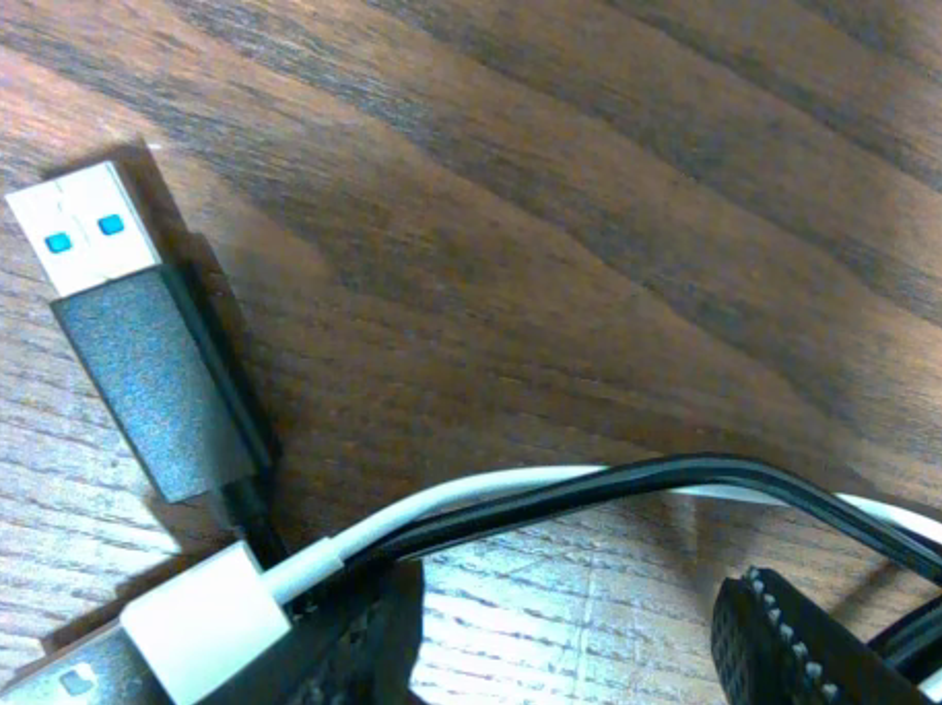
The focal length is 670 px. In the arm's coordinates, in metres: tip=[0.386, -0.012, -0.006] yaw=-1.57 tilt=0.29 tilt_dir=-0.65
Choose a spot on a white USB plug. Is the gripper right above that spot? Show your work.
White USB plug: pixel (77, 215)
Spot straight below the gripper: (557, 587)
Error right in the picture ≈ -0.056 m
Error up in the picture ≈ 0.054 m
Picture right, in the arm's axes = (cos(yaw), sin(yaw)) = (cos(-1.57), sin(-1.57)) = (0.001, -1.000)
Picture up, in the arm's axes = (-sin(yaw), cos(yaw)) = (1.000, 0.001)
Move = error right · picture right + error up · picture up = -0.056 · (0.001, -1.000) + 0.054 · (1.000, 0.001) = (0.054, 0.056) m
New position = tip + move = (0.386, -0.012) + (0.054, 0.056) = (0.440, 0.044) m
Distance to move = √(0.054² + 0.056²) = 0.078 m
Lined up (within 0.02 m)? 0.078 ≥ 0.02, so no
